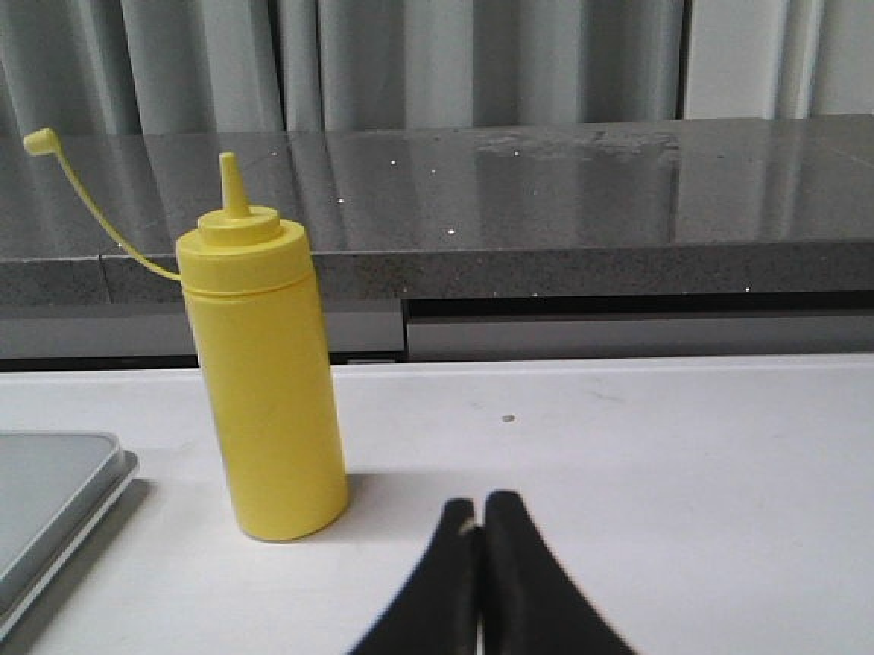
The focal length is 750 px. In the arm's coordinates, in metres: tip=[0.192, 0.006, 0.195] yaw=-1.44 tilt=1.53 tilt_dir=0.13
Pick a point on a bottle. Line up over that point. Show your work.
Bottle: pixel (268, 380)
Going straight down, the gripper lands: below the image
Gap right in the image ≈ -0.112 m
Gap up in the image ≈ 0.230 m
Image right, in the arm's axes = (cos(yaw), sin(yaw)) = (cos(-1.44), sin(-1.44)) = (0.130, -0.991)
Image up, in the arm's axes = (-sin(yaw), cos(yaw)) = (0.991, 0.130)
Move = gap right × image right + gap up × image up = -0.112 × (0.130, -0.991) + 0.230 × (0.991, 0.130) = (0.213, 0.141) m
Goal = tip + move = (0.192, 0.006) + (0.213, 0.141) = (0.405, 0.147) m
Distance to move = √(0.213² + 0.141²) = 0.255 m
Lined up already (within 0.02 m)? 0.255 ≥ 0.02, so no
